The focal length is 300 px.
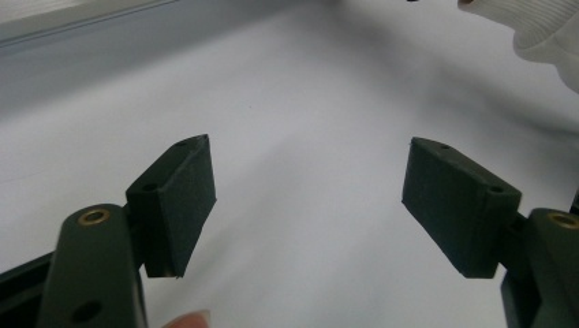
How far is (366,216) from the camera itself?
0.571ft

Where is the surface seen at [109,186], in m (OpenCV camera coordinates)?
(-0.087, 0.011, 0.142)

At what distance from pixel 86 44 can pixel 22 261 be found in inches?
4.95

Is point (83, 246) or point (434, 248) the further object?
point (434, 248)

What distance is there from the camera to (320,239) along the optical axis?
159 mm

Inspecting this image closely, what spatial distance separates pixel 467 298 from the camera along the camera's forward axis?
0.167 m

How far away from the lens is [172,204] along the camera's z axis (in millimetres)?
75

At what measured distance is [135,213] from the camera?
0.072 metres

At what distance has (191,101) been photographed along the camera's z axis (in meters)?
0.178

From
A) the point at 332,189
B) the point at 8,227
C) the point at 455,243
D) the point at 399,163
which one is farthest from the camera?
the point at 399,163

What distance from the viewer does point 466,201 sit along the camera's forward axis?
0.255 feet

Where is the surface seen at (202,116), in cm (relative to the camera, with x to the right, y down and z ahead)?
(-5.1, -2.8, 17.5)

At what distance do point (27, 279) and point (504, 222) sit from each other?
0.110 metres

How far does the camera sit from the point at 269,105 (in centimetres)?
19.4

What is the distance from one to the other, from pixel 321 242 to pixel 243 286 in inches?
1.82

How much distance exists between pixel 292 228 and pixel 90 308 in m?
0.114

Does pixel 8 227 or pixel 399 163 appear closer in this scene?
pixel 8 227
